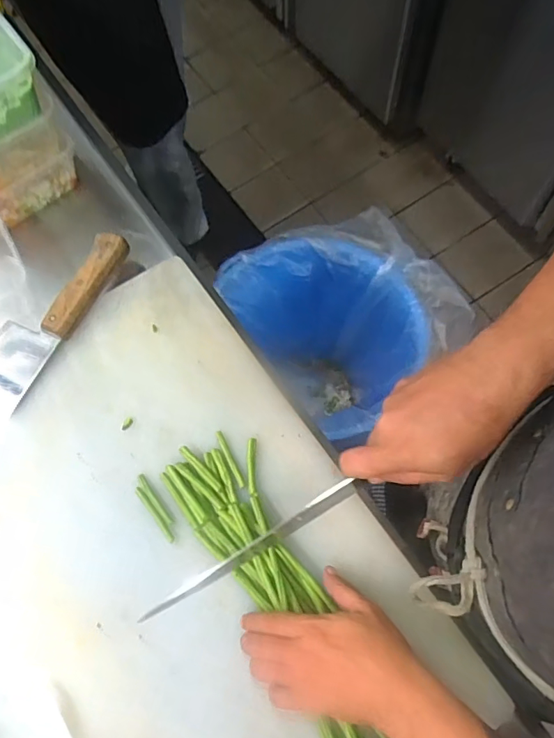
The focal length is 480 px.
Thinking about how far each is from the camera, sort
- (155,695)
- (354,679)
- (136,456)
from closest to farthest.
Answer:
(354,679), (155,695), (136,456)

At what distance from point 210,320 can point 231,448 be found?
0.151m

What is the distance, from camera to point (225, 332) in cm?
56.0

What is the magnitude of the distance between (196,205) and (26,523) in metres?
1.228

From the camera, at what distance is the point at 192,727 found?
14.43 inches

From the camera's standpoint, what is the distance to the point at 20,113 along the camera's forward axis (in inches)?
22.53

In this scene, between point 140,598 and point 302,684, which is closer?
point 302,684

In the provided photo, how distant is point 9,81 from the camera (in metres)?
0.552

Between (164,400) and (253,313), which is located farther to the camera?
(253,313)

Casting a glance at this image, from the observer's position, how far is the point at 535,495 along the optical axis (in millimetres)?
304

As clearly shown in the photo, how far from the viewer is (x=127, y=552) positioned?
45.7cm

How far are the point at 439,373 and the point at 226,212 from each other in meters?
1.614

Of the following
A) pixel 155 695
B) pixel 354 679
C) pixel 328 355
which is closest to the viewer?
pixel 354 679

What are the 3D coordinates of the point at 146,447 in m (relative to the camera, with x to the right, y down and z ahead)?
(-0.138, 0.087, 0.504)

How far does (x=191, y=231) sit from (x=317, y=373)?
58.9 cm

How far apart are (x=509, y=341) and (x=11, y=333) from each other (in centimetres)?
50.9

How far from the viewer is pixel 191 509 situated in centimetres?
46.1

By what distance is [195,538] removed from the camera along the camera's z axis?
452 mm

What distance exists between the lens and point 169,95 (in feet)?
4.041

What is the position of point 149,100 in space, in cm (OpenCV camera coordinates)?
(-28.3, -56.5, 122.1)

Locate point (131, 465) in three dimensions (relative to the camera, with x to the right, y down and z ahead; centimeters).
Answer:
(-15.4, 10.4, 49.7)

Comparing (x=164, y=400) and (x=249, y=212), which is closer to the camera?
(x=164, y=400)

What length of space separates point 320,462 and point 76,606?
0.281m
